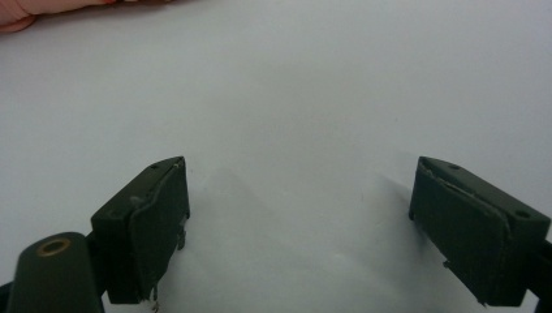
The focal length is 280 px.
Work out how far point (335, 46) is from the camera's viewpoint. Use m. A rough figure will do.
Roughly 0.15 m from the viewpoint.
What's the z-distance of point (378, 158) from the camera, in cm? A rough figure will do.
I'd estimate 12 cm.
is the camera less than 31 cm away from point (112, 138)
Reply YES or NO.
YES
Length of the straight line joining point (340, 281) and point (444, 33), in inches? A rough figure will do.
Around 6 in.
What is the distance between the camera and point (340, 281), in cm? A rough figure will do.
It's 10 cm away.
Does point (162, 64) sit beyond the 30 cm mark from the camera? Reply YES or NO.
NO
